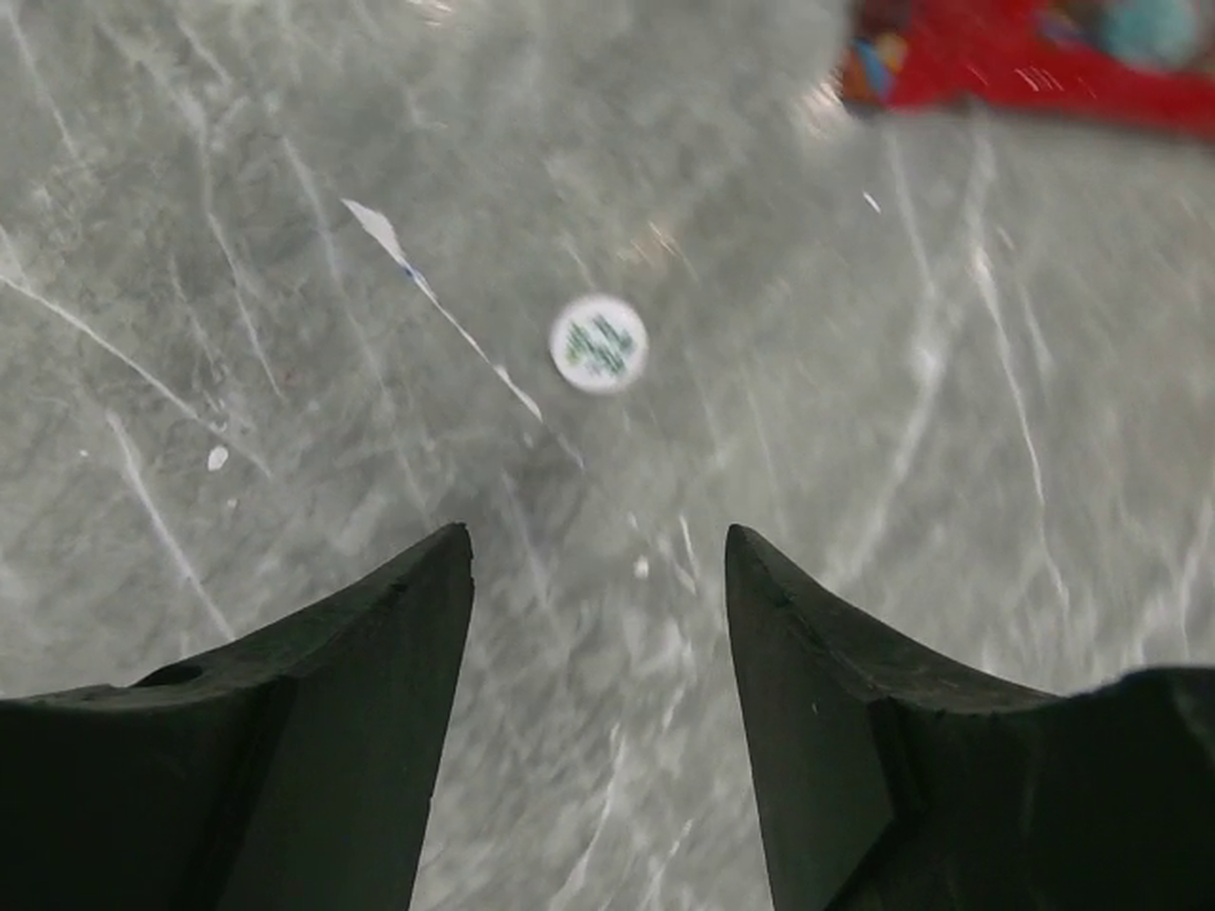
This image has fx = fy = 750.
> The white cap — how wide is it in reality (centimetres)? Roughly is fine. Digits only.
3
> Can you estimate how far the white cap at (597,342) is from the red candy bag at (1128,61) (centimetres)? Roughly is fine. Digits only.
17
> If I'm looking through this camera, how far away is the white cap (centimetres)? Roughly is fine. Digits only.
24
